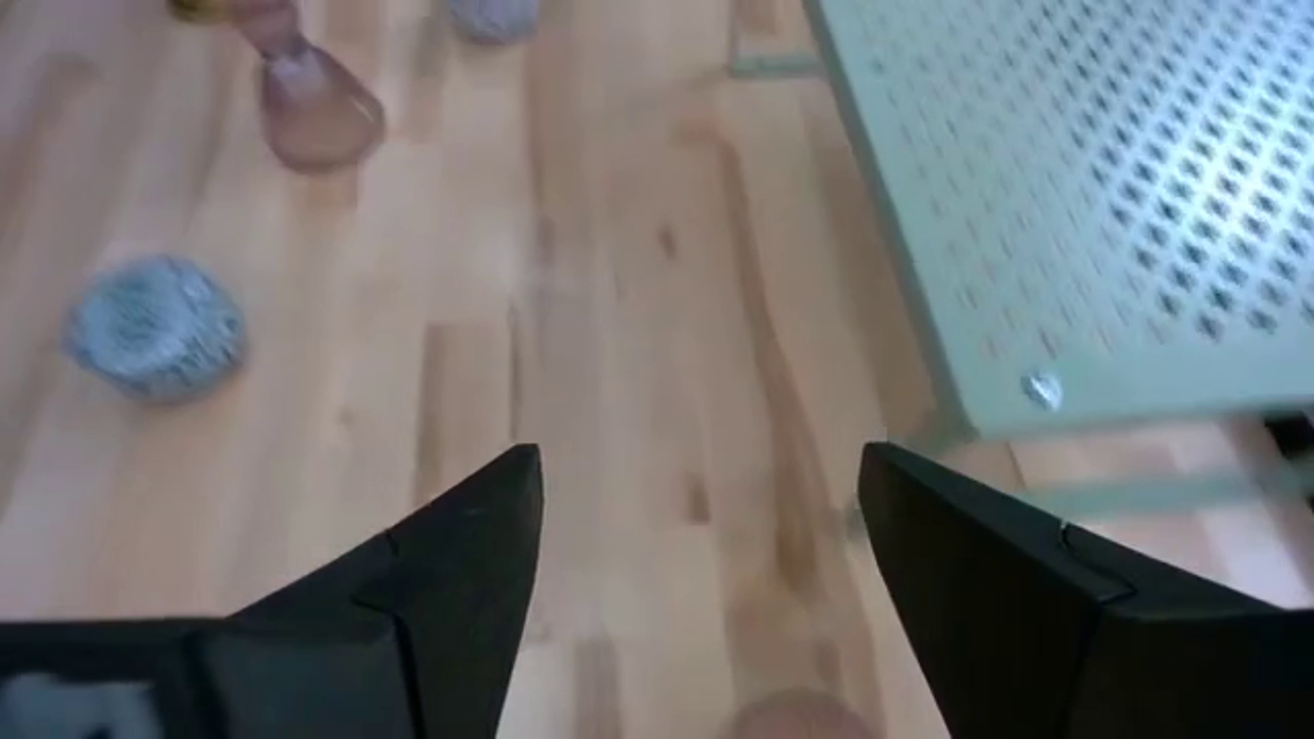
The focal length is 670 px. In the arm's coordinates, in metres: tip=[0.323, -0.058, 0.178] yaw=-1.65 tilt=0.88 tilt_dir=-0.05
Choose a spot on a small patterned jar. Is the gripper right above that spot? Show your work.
Small patterned jar: at (157, 327)
Spot straight below the gripper: (694, 643)
Offset right in the picture ≈ -0.234 m
Offset up in the picture ≈ 0.120 m
Picture right, in the arm's axes = (cos(yaw), sin(yaw)) = (cos(-1.65), sin(-1.65)) = (-0.079, -0.997)
Picture up, in the arm's axes = (-sin(yaw), cos(yaw)) = (0.997, -0.079)
Move = offset right × picture right + offset up × picture up = -0.234 × (-0.079, -0.997) + 0.120 × (0.997, -0.079) = (0.138, 0.224) m
New position = tip + move = (0.323, -0.058) + (0.138, 0.224) = (0.461, 0.166) m
Length of the move = √(0.138² + 0.224²) = 0.263 m
Lined up (within 0.02 m)? 0.263 ≥ 0.02, so no
